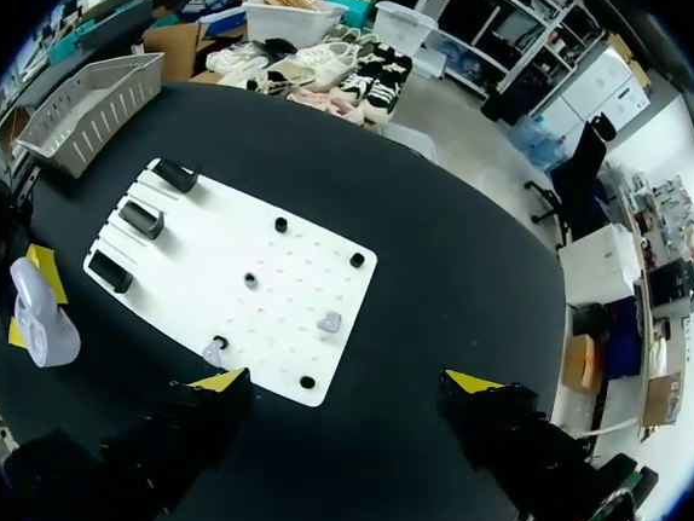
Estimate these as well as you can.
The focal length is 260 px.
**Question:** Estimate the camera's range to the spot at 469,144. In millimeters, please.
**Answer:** Somewhere near 1763 millimeters.

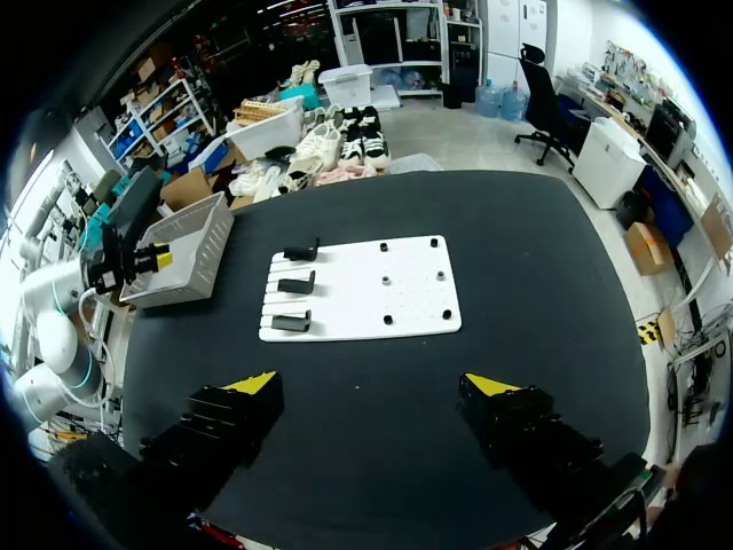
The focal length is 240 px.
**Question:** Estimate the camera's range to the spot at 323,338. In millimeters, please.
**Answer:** Somewhere near 330 millimeters.

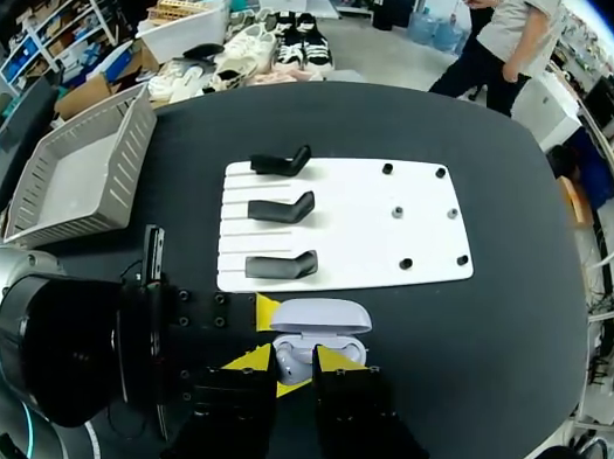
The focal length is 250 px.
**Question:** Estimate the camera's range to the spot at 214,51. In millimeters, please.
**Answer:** Somewhere near 669 millimeters.

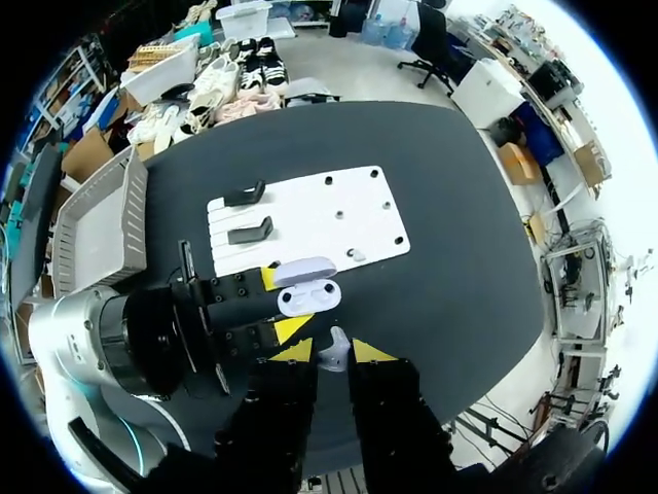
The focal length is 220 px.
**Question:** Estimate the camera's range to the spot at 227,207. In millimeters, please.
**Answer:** Somewhere near 304 millimeters.

